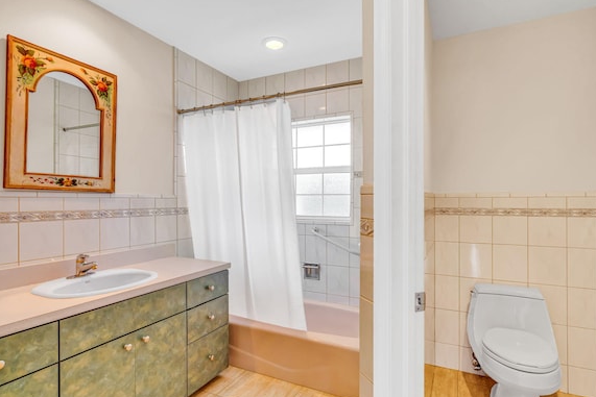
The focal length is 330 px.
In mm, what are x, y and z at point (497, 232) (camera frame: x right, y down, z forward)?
(1310, 227, 2183)

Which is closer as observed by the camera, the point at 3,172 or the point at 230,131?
the point at 3,172

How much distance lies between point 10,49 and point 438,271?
275 cm

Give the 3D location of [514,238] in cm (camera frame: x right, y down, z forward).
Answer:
(139, 26, 215)

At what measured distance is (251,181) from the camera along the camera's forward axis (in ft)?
7.04

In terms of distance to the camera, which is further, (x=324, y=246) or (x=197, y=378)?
(x=324, y=246)

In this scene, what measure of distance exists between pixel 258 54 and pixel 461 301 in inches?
93.4

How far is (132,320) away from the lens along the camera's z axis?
4.98 feet

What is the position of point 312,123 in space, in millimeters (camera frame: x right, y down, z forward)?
(129, -682, 2976)

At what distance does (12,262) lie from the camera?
1518 mm

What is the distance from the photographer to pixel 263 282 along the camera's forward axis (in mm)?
2171

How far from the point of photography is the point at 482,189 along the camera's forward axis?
7.32ft

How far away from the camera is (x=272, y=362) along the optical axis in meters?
2.09

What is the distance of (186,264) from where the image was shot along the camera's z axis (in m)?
2.09

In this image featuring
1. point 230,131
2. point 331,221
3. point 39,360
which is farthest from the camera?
point 331,221

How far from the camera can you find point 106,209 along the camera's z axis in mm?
1952

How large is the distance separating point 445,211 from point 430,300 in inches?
24.5

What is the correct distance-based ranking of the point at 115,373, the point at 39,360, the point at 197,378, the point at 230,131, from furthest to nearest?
the point at 230,131, the point at 197,378, the point at 115,373, the point at 39,360

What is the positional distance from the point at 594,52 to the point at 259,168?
2135mm

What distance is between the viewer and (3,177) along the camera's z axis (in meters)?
1.51

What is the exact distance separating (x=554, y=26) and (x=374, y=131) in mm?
2101

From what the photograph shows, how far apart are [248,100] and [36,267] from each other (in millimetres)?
1518

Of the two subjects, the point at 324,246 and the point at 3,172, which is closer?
the point at 3,172
